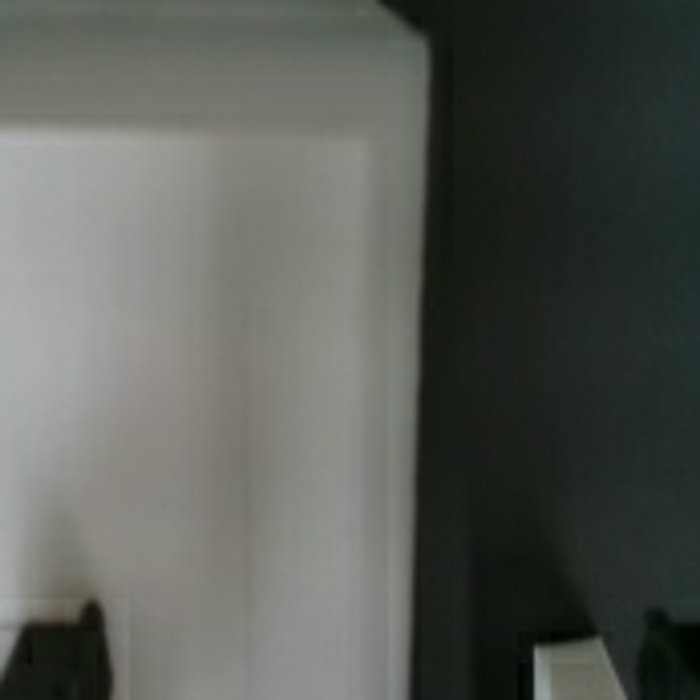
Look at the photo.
**Question:** Give me the range from the camera to the point at (434, 240). A rough figure will do. Tell me briefly.
**Answer:** Roughly 18 centimeters.

**Question:** Give me the range from the camera to the point at (693, 414). A rough figure will do. Tell me briefly.
**Answer:** Roughly 19 centimeters.

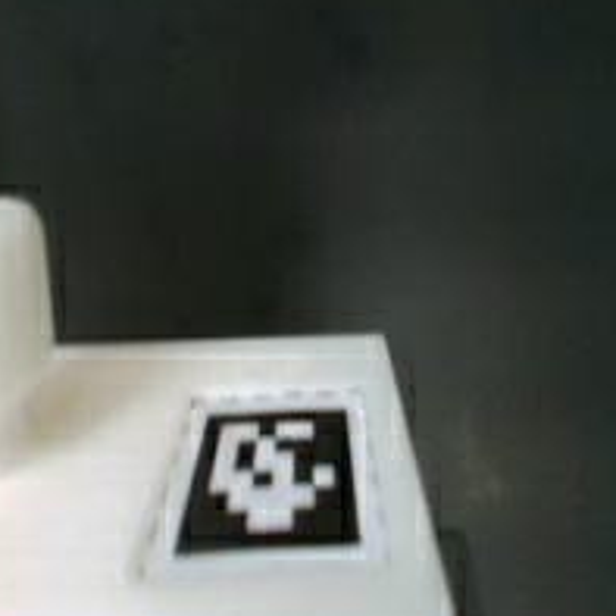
**Question:** Give me the range from the camera to the point at (511, 373). A rough figure will do. Tell me briefly.
**Answer:** Roughly 14 centimeters.

**Question:** Give me the range from the camera to the point at (614, 354). A rough figure will do. Tell me briefly.
**Answer:** Roughly 14 centimeters.

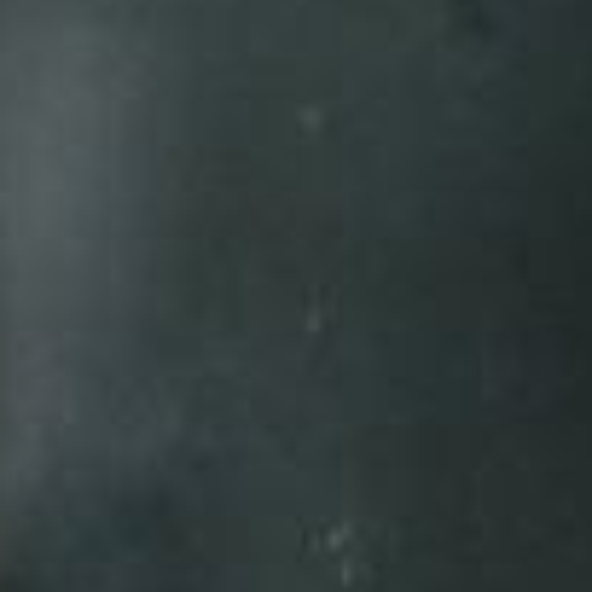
**Question:** Give me the range from the camera to the point at (490, 258). A rough figure will do. Tell me briefly.
**Answer:** Roughly 10 centimeters.

**Question:** Give me the range from the camera to the point at (403, 252). A rough figure will do. Tell me briefly.
**Answer:** Roughly 10 centimeters.

